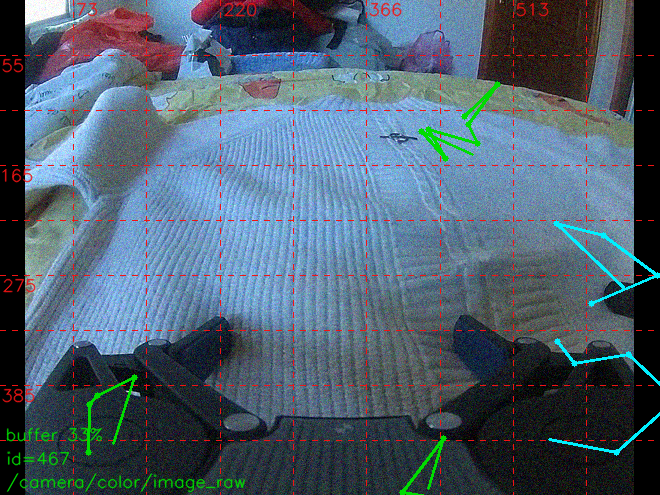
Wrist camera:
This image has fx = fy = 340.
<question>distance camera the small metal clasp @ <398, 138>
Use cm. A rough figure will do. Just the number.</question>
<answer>31</answer>
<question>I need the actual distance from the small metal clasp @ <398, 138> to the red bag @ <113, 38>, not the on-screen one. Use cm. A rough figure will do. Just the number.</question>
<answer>85</answer>
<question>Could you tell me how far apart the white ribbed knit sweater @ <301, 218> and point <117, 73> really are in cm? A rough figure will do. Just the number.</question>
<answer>53</answer>
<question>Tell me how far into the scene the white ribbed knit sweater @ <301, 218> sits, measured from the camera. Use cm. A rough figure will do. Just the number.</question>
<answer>20</answer>
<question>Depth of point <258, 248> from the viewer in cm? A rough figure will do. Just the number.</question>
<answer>18</answer>
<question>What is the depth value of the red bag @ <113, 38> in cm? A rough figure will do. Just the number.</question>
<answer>65</answer>
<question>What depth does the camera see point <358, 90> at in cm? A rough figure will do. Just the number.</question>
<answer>46</answer>
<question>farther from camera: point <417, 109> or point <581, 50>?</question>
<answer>point <581, 50></answer>
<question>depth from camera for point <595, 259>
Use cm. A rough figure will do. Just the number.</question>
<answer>18</answer>
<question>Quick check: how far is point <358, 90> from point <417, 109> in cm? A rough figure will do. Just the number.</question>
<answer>12</answer>
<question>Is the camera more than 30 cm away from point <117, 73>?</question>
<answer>Yes.</answer>
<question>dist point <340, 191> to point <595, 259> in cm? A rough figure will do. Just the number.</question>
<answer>18</answer>
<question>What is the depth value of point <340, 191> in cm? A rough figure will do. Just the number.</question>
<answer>23</answer>
